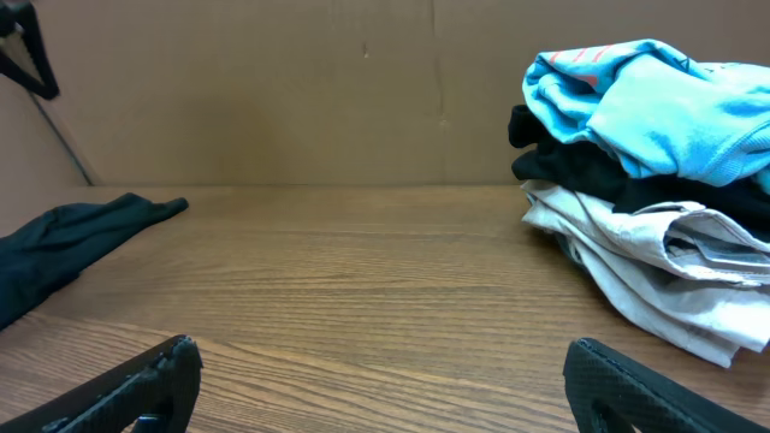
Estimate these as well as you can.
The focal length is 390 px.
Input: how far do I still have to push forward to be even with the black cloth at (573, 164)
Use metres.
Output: ~0.280 metres
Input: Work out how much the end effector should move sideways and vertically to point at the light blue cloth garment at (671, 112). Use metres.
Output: right 0.207 metres and up 0.023 metres
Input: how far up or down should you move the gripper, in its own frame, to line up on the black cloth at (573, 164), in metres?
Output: down 0.036 metres
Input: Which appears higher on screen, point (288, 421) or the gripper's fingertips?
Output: the gripper's fingertips
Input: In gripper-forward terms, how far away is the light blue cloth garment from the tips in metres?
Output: ~0.213 metres
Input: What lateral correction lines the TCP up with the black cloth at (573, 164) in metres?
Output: right 0.177 metres
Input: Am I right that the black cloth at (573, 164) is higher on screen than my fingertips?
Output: yes
